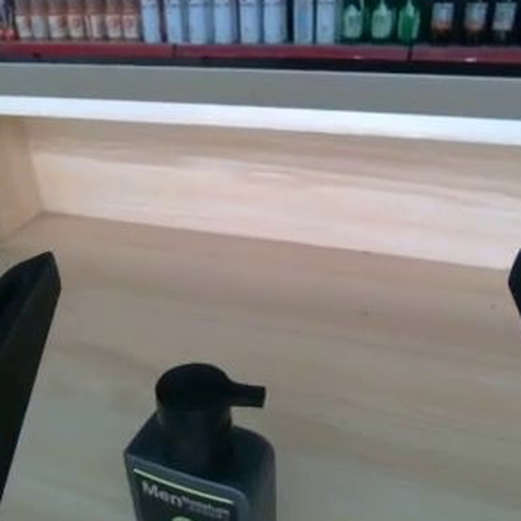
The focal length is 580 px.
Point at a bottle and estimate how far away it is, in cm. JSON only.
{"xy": [198, 461], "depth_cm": 24.6}
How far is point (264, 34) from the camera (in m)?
1.886
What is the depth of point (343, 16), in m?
1.771
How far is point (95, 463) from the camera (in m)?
0.363
